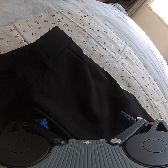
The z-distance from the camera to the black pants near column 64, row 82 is 6.5 inches.
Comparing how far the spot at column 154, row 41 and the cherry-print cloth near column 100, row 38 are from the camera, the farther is the spot at column 154, row 41.
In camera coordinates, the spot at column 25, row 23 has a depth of 7.8 inches.
